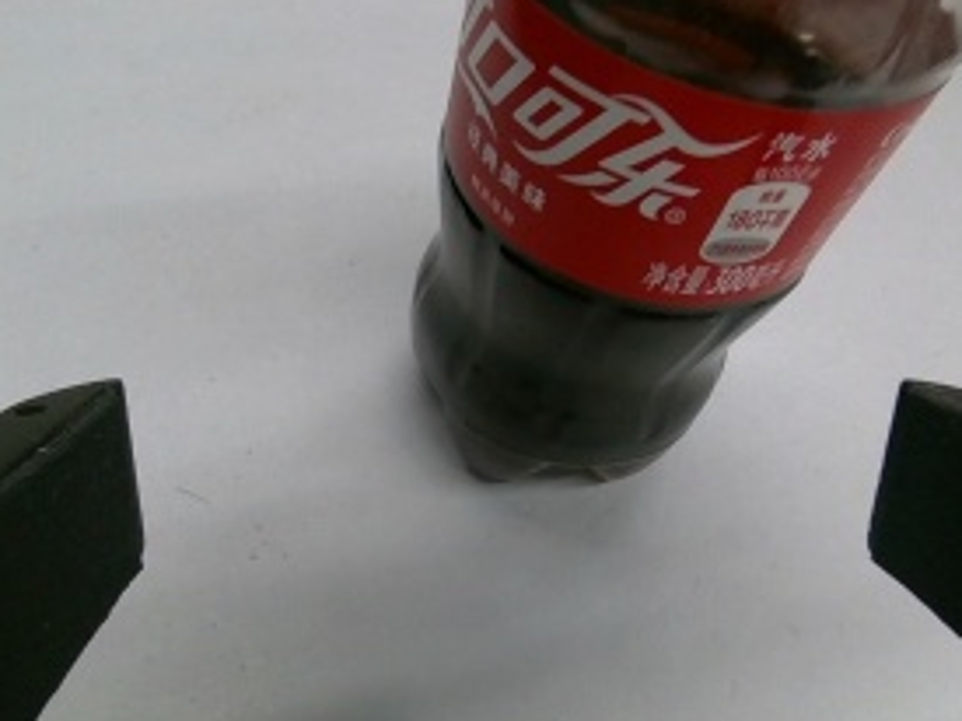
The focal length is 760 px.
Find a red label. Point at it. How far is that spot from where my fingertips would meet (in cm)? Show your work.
Where the fingertips would meet: pixel (522, 413), depth ≈ 11.2 cm
Red label: pixel (662, 187), depth ≈ 9.1 cm
Forward = object depth - fingertip depth = 9.1 - 11.2 = -2.1 cm
Right of the fingertips ≈ 1.5 cm
Down from the fingertips ≈ -2.7 cm
Distance = √(forward² + right² + down²) = √((-2.1)² + 1.5² + (-2.7)²) = 3.7 cm
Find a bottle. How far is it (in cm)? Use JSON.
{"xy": [683, 110], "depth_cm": 8.2}
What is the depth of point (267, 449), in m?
0.16
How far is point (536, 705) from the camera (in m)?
0.14
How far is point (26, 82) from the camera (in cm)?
20.8
